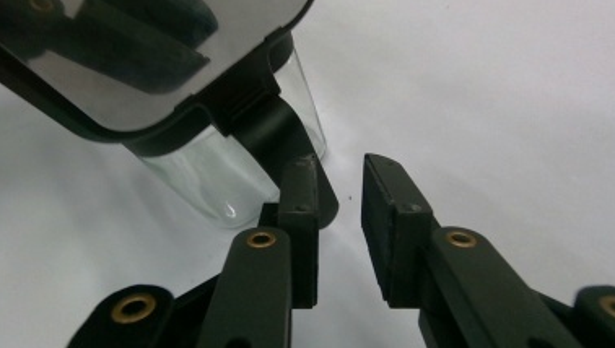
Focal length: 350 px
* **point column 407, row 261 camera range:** 7.6 cm.
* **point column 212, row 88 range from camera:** 9.2 cm.
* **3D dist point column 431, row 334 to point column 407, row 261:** 1.5 cm.
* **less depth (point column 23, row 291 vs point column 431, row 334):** Point column 431, row 334.
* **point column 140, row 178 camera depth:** 21.0 cm.
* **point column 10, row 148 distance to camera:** 25.9 cm.
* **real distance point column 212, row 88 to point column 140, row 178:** 14.2 cm.
